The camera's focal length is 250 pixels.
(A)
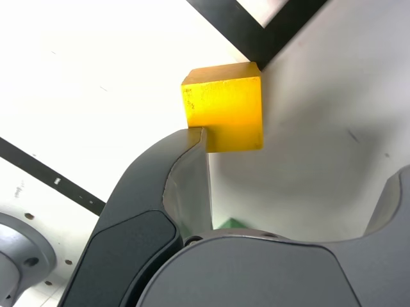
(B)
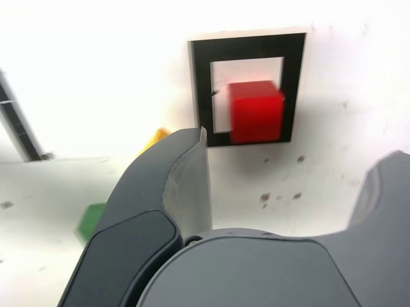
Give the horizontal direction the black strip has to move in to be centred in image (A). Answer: right
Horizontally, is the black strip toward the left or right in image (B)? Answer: right
